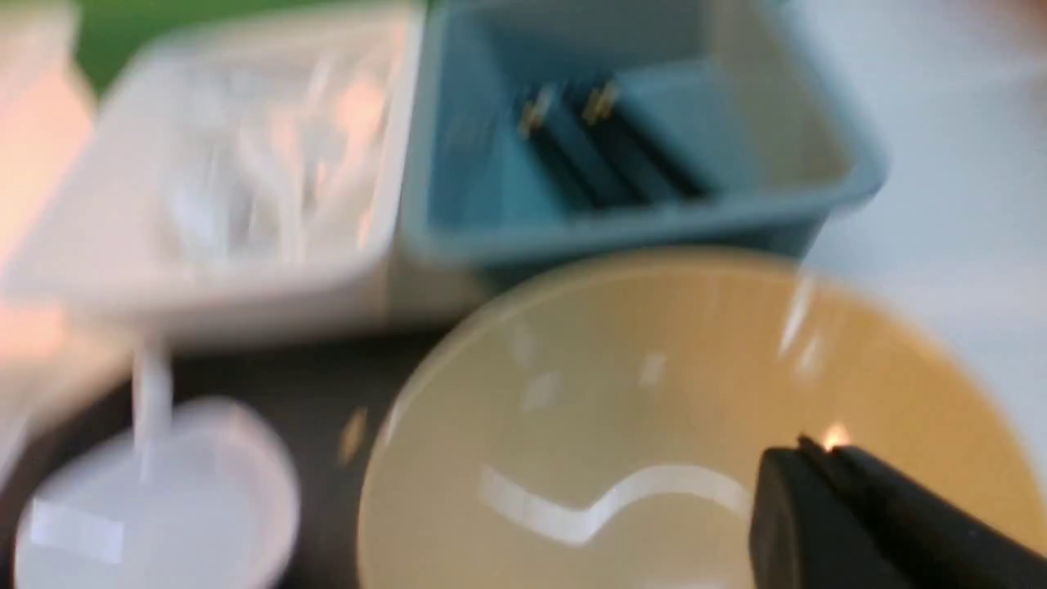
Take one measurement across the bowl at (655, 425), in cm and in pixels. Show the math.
Real size ≈ 21.6 cm
Edges: (388, 419), (1004, 419)
Apparent size = 1004 - 388 = 616 px
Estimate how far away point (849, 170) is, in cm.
33.8
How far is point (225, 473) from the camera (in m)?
0.38
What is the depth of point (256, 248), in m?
0.47
